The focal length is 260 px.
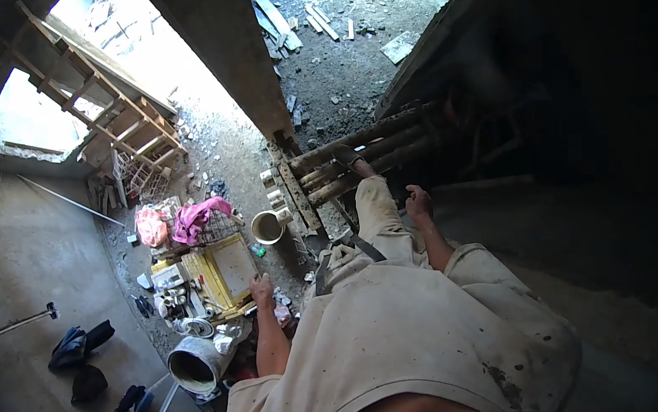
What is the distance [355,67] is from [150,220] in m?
2.95

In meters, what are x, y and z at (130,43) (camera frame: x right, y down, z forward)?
(-3.949, -3.206, 3.144)

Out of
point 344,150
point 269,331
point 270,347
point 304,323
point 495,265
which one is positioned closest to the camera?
point 495,265

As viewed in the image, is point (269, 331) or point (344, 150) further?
point (344, 150)

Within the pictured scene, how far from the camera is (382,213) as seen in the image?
726 mm

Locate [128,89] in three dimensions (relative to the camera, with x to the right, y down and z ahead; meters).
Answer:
(-1.920, -1.103, 1.697)

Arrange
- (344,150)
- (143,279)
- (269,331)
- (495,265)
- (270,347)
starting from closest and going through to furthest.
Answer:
(495,265) < (270,347) < (269,331) < (344,150) < (143,279)

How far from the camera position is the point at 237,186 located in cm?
281.6

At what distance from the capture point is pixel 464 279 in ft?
1.04

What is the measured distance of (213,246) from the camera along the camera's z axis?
2.30 metres

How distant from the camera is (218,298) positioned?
7.224 ft

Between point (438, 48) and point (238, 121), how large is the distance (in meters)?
2.41

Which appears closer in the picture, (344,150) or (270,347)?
(270,347)

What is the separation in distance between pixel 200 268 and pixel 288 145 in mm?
1546

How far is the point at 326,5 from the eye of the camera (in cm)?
305.5

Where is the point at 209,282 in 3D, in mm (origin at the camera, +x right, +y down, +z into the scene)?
(-1136, 731, 2175)

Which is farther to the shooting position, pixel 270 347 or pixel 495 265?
pixel 270 347

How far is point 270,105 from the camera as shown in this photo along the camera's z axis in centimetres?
99.6

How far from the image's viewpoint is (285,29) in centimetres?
289.5

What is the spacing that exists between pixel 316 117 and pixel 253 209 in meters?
1.29

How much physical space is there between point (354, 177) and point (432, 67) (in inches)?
34.79

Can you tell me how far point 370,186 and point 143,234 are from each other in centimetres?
224.8

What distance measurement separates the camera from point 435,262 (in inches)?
18.75
